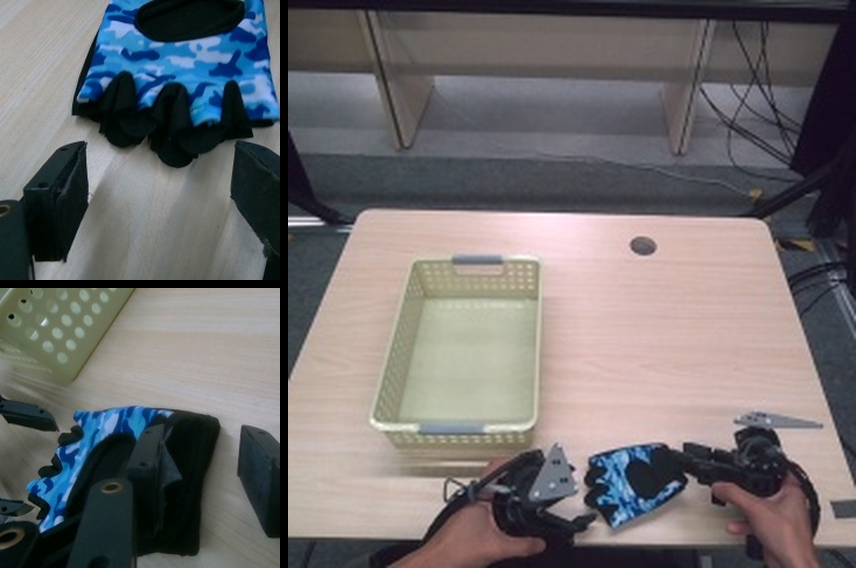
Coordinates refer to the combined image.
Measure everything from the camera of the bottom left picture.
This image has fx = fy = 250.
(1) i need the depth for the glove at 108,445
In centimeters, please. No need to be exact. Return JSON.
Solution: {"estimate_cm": 15}
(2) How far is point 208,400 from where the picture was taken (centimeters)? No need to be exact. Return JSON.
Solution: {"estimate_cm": 15}
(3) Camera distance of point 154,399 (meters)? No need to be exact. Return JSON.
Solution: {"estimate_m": 0.18}
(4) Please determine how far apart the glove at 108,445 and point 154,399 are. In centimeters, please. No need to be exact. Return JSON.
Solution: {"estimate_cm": 5}
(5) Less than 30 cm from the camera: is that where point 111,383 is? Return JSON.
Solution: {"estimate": true}
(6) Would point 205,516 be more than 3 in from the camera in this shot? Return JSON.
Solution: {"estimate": true}
